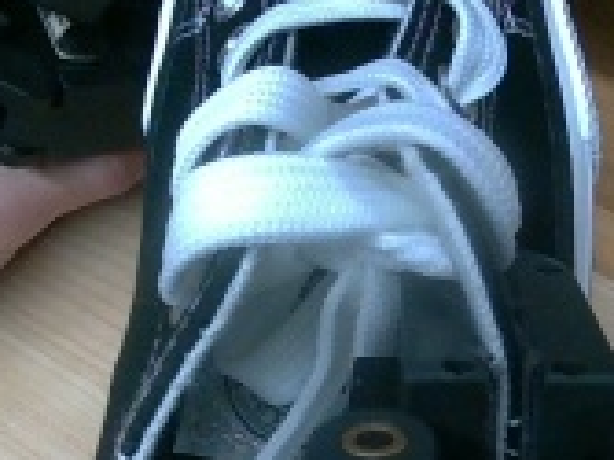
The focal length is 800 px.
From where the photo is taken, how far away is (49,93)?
0.737 feet

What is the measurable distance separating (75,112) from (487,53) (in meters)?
0.133

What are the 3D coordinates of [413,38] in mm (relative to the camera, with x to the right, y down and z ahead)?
(19, -33, 141)

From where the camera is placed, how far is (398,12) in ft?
0.472

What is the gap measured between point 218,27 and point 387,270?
0.077 metres

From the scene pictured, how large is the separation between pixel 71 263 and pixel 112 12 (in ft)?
0.347

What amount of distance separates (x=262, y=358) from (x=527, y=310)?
43mm

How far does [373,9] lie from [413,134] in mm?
53

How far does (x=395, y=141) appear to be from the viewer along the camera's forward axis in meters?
0.100

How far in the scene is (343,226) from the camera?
0.311 feet

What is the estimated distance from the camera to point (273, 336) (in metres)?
0.116

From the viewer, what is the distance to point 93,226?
0.313 meters

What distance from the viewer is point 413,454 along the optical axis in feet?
0.229

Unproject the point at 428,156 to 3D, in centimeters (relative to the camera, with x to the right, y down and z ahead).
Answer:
(1.6, -0.9, 10.1)

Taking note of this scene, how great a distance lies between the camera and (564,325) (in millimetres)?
86

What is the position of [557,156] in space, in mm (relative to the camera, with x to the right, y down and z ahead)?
(45, -13, 142)

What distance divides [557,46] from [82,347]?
0.205 meters

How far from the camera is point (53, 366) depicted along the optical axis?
28.7cm
